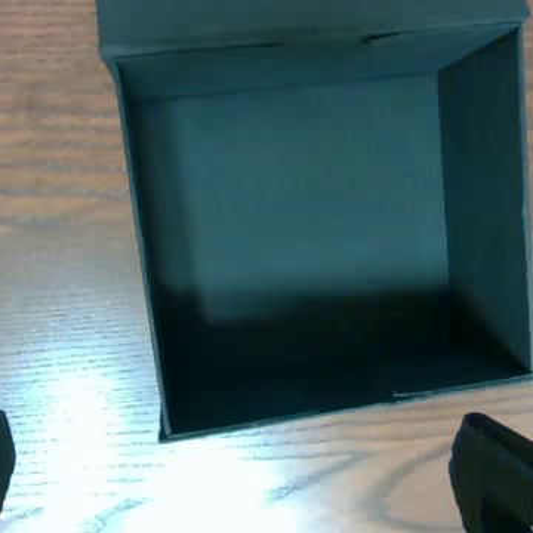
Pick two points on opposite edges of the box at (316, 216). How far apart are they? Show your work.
Physical span ≈ 21.3 cm
Endpoints: (137, 219), (528, 213)
Span in pixels = √((528 - 137)² + (219 - 213)²) = 391 px
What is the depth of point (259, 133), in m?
0.296
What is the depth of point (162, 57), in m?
0.215
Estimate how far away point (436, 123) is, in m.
0.306
